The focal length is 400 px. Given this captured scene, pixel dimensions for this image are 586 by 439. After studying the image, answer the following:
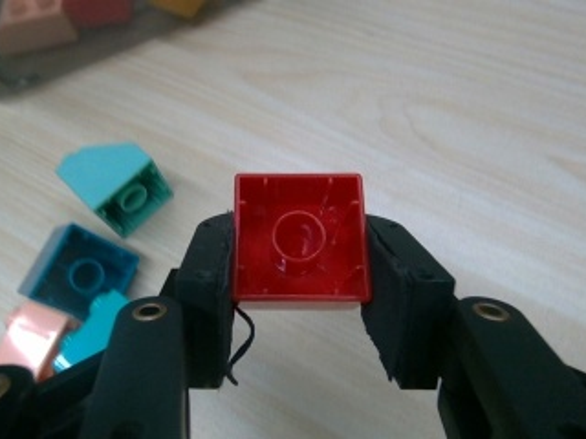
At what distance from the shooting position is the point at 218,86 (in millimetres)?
216

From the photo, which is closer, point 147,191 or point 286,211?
point 286,211

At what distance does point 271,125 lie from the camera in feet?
0.67

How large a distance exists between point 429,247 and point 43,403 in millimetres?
152

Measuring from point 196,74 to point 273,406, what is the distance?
0.574 feet

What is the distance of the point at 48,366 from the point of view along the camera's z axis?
13.0 cm

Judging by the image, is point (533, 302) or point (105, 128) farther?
point (105, 128)

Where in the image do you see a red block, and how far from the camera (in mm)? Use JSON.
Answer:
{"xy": [299, 236], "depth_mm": 101}

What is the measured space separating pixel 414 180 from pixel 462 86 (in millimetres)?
63

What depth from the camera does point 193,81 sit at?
21.9cm

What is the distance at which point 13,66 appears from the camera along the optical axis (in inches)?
7.81

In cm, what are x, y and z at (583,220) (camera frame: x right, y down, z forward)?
(12.3, 0.0, 17.8)

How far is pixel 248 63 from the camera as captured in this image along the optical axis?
0.22 meters

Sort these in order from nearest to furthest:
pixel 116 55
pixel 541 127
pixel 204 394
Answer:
pixel 204 394 < pixel 541 127 < pixel 116 55

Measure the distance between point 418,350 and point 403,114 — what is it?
0.499 feet

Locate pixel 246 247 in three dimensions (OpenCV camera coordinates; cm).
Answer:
(-1.2, 0.7, 9.9)

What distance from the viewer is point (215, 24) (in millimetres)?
237

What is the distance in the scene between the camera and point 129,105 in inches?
8.38
